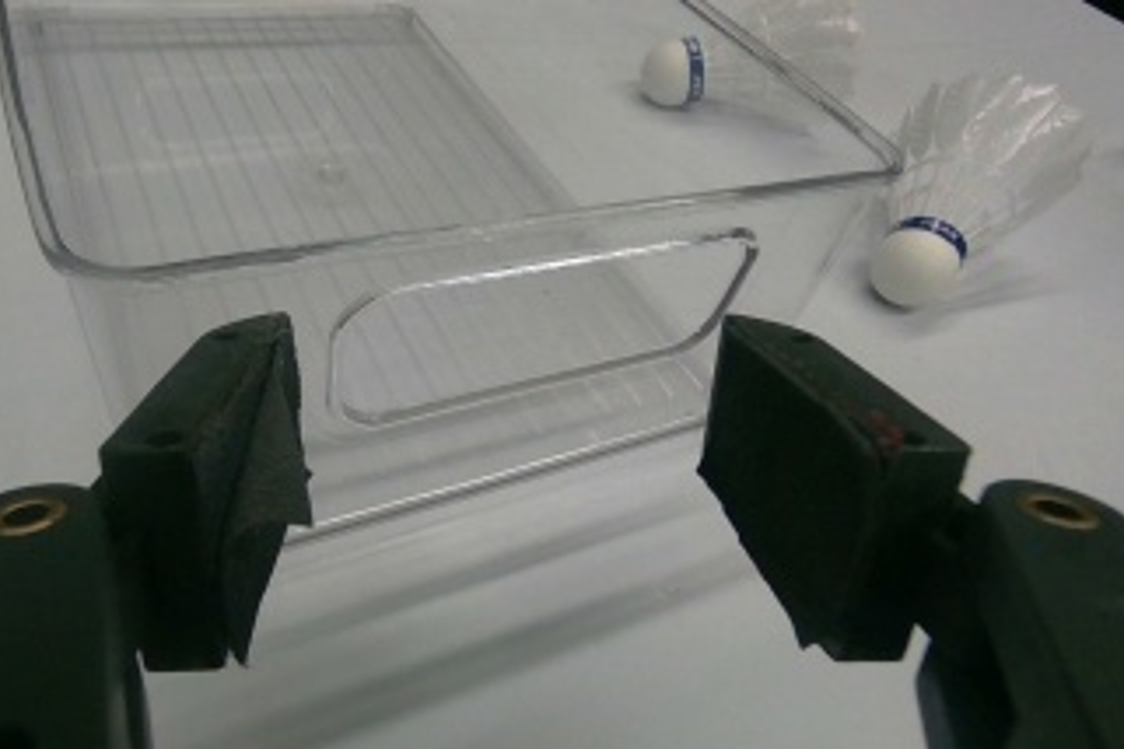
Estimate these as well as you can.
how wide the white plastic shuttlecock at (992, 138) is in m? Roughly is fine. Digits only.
0.05
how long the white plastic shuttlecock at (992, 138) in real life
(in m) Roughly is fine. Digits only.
0.08
